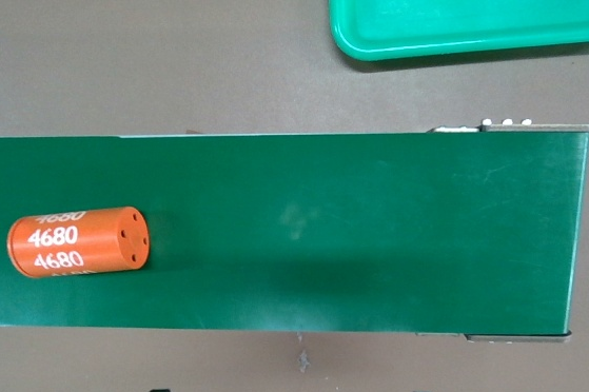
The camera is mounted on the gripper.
- estimated width of the orange numbered cylinder: 1.7 in
